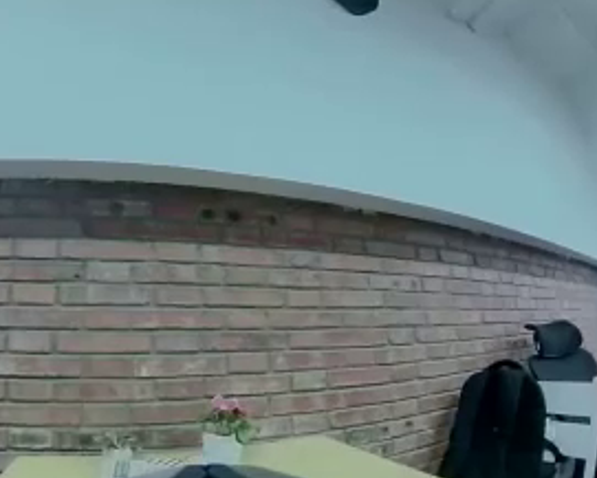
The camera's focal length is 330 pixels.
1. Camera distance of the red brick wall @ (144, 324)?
Looks like 717mm.
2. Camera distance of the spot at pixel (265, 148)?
Looks like 881mm.
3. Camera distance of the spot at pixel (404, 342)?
Looks like 1094mm.
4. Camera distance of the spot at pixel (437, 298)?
Looks like 1233mm.
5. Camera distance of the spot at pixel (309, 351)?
Looks like 913mm.
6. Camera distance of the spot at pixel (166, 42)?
Looks like 849mm.
